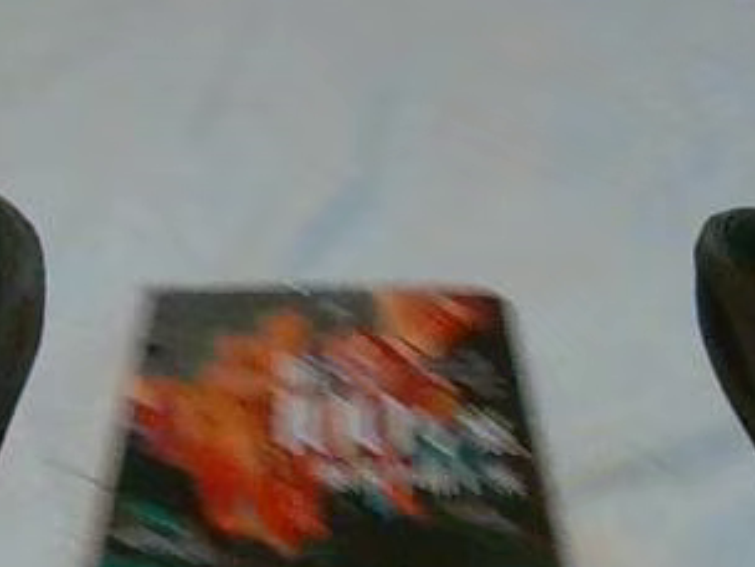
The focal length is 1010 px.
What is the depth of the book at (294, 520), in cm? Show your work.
Physical size: about 12.8 cm
Edges: (108, 520), (550, 520)
Apparent size = 550 - 108 = 442 px
Depth = focal length * physical size / apparent size = 1010 * 12.8 / 442 = 29.2 cm
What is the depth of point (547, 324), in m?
0.39
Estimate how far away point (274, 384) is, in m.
0.34
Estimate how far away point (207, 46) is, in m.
0.62
